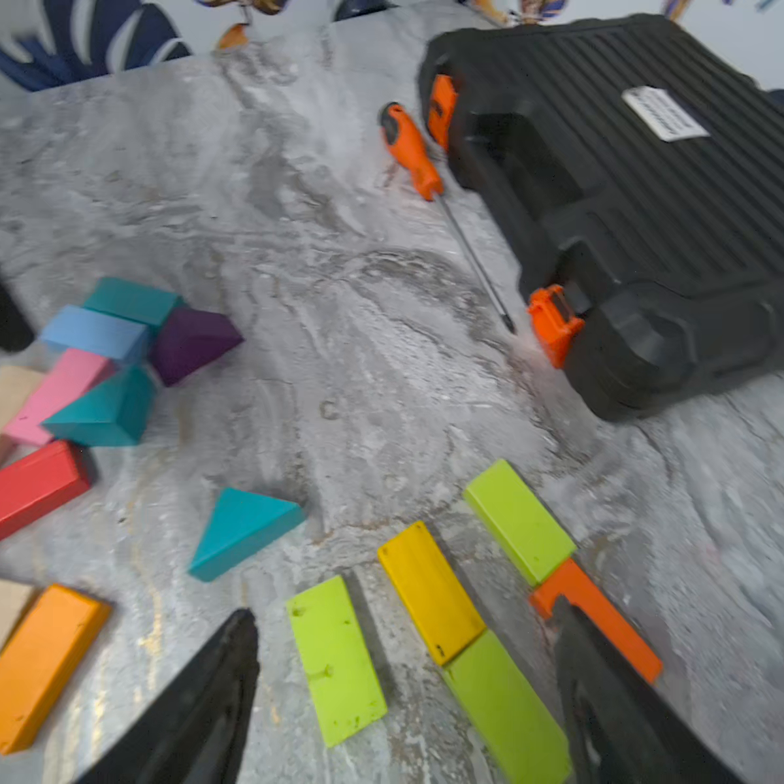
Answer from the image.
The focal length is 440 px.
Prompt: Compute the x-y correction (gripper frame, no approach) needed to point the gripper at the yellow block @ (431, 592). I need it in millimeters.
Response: 10 millimeters to the right / 100 millimeters down

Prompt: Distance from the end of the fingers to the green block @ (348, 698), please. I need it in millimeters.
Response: 136 millimeters

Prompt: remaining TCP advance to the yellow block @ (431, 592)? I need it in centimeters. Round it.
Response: 9 centimeters

